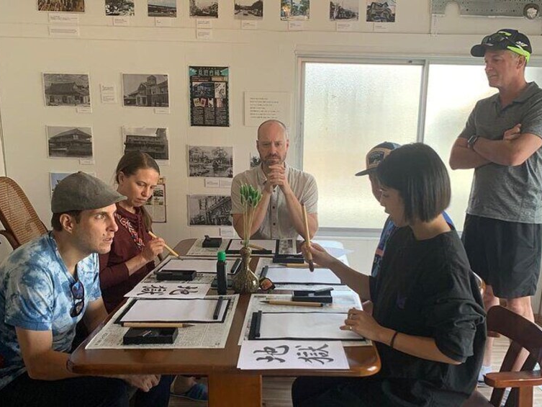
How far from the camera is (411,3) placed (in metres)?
2.86

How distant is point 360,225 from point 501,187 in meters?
1.27

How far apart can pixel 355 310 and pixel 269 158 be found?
1305mm

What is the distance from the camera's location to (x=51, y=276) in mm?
1377

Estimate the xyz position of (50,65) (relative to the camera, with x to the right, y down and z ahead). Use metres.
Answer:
(-1.46, -0.91, 2.99)

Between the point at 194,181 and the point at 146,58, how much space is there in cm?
86

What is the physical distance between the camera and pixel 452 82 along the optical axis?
9.95ft

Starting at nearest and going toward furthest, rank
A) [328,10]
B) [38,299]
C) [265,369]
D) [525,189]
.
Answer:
[265,369] < [38,299] < [525,189] < [328,10]

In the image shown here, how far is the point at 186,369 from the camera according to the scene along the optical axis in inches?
41.9

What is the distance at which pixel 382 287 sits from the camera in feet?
4.50

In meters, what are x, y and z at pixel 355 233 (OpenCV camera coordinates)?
(0.62, 0.22, 3.24)

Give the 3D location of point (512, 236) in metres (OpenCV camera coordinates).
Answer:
(1.14, 0.16, 2.07)

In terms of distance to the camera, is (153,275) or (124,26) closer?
(153,275)

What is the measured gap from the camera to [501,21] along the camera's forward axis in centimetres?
286

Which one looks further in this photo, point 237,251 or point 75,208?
point 237,251

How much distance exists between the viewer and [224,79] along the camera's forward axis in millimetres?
2983

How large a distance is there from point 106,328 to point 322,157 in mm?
2190

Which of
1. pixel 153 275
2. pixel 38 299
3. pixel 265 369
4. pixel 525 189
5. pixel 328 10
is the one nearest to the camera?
pixel 265 369

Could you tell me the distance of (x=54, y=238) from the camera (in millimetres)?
1451

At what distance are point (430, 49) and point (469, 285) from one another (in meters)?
2.21

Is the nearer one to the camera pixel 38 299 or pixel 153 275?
pixel 38 299

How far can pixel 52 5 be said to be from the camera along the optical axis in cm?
292

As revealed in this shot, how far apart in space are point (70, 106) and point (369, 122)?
6.66ft
